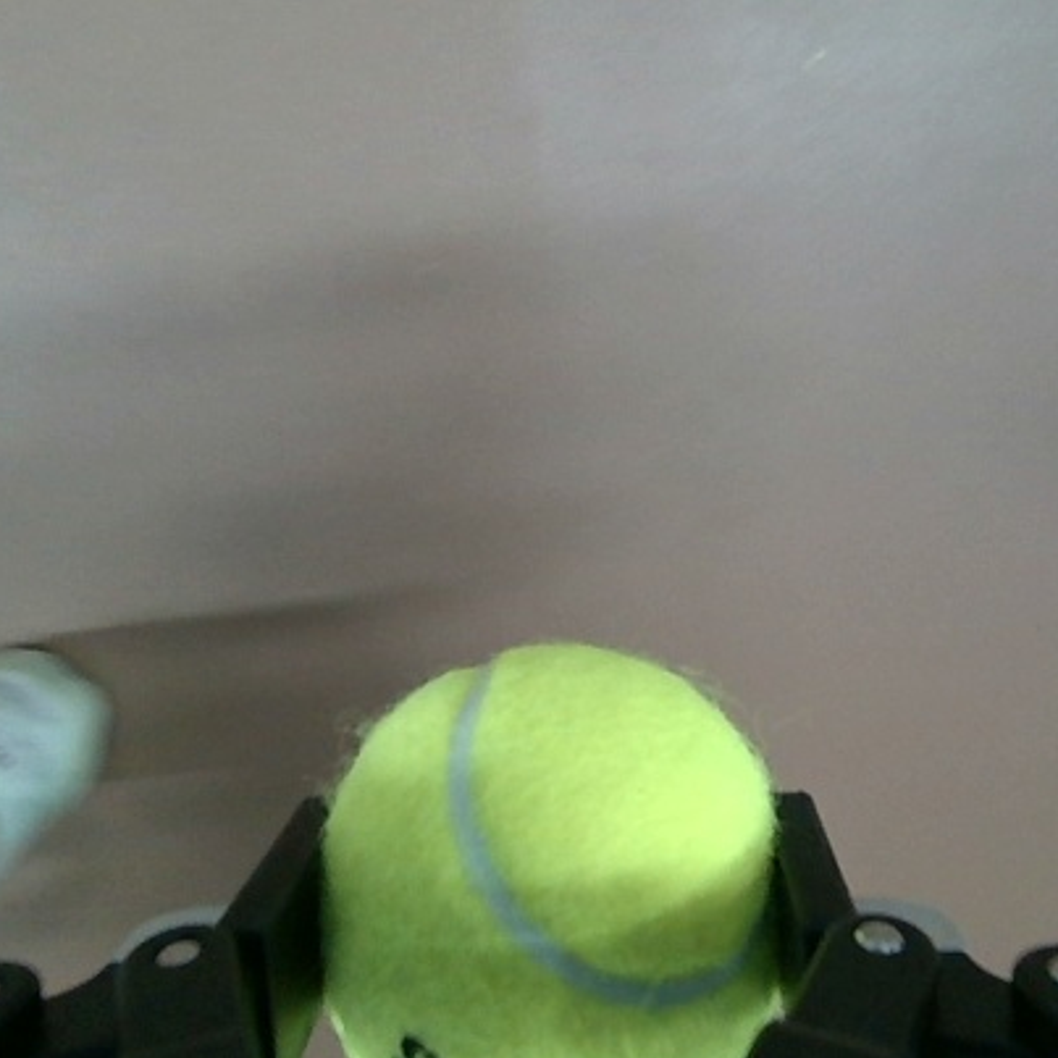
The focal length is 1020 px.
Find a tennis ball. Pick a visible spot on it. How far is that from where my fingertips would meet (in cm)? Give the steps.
Where the fingertips would meet: pixel (556, 833), depth: about 16.4 cm
Tennis ball: pixel (550, 833), depth: about 12.3 cm
Forward = object depth - fingertip depth = 12.3 - 16.4 = -4.1 cm
Right of the fingertips: about 0.2 cm
Down from the fingertips: about -1.5 cm
Distance = sqrt(forward^2 + right^2 + down^2) = sqrt((-4.1)^2 + 0.2^2 + (-1.5)^2) = 4.4 cm
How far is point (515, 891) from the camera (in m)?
0.120
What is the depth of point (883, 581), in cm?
44.3
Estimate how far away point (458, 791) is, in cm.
12.8
